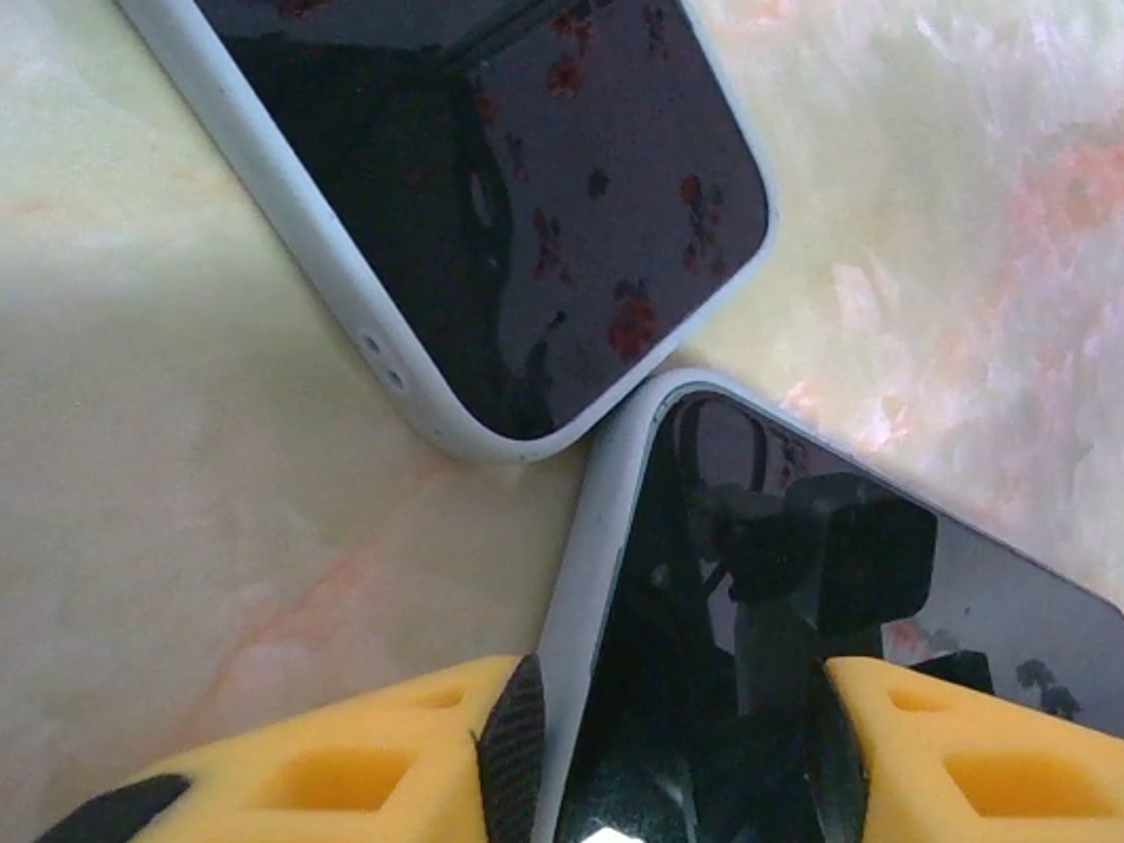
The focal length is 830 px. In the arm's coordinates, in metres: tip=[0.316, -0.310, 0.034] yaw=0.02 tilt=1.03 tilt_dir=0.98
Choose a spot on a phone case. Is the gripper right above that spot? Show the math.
Phone case: pixel (519, 153)
Going straight down, the gripper lands at: (611, 641)
Offset right in the image ≈ -0.020 m
Offset up in the image ≈ 0.058 m
Image right, in the arm's axes = (cos(yaw), sin(yaw)) = (cos(0.02), sin(0.02)) = (1.000, 0.020)
Image up, in the arm's axes = (-sin(yaw), cos(yaw)) = (-0.020, 1.000)
Move = offset right * image right + offset up * image up = -0.020 * (1.000, 0.020) + 0.058 * (-0.020, 1.000) = (-0.021, 0.058) m
Goal = tip + move = (0.316, -0.310) + (-0.021, 0.058) = (0.295, -0.252) m
Length of the move = sqrt((-0.021)^2 + 0.058^2) = 0.062 m
Lined up (within 0.02 m)? 0.062 >= 0.02, so no
